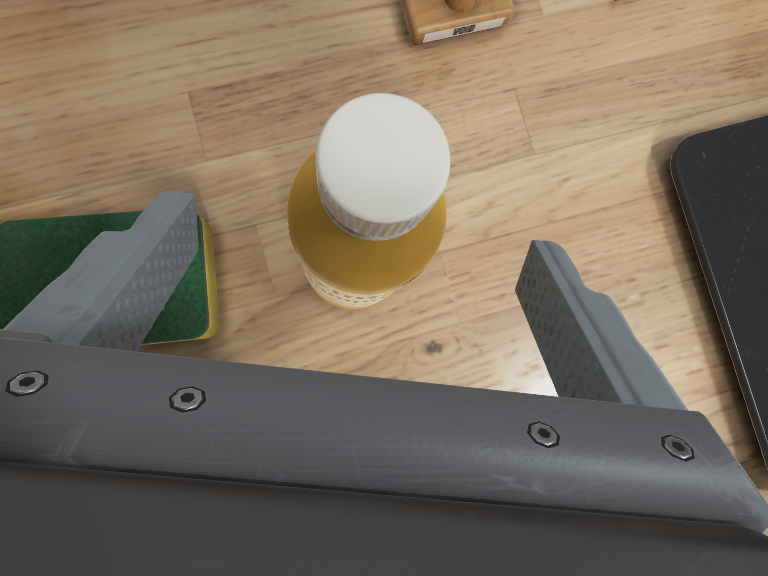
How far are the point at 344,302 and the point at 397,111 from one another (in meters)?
0.12

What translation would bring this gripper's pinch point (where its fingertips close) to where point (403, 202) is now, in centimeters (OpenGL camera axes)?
(1.1, 0.6, 4.5)

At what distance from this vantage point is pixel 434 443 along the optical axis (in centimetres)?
6.9

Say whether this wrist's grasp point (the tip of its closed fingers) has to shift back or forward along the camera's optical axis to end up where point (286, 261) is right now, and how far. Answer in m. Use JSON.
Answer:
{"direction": "forward", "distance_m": 0.121}

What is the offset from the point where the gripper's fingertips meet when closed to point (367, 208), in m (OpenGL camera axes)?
(0.002, 0.004, 0.046)

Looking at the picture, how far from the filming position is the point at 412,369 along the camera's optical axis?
0.939 ft

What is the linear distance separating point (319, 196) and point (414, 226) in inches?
1.18

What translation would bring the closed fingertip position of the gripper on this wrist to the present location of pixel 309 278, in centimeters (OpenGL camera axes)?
(-2.6, -1.0, -5.4)

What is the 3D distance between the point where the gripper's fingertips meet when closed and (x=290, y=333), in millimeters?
132

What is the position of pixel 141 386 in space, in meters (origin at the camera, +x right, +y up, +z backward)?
(-0.033, -0.014, -0.070)

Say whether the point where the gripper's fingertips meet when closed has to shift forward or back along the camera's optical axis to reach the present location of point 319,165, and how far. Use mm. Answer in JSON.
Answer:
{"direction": "back", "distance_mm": 46}

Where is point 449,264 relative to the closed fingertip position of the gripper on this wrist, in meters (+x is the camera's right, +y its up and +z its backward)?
(0.044, 0.000, -0.131)

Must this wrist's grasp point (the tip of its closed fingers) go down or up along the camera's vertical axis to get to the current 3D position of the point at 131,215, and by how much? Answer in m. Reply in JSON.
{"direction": "up", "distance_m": 0.021}

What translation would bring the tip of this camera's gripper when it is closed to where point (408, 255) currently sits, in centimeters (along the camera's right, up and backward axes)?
(1.4, -0.4, 0.7)

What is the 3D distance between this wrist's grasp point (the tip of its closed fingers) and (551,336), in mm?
63

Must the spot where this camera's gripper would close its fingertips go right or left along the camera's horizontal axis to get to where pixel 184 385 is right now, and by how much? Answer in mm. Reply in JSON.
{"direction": "left", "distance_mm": 22}

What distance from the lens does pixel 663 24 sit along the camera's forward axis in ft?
1.06

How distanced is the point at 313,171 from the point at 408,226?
0.134ft

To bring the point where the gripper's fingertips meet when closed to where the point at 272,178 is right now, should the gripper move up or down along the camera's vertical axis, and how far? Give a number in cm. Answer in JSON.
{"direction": "up", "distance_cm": 4.8}

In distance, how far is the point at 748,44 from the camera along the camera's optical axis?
328 mm
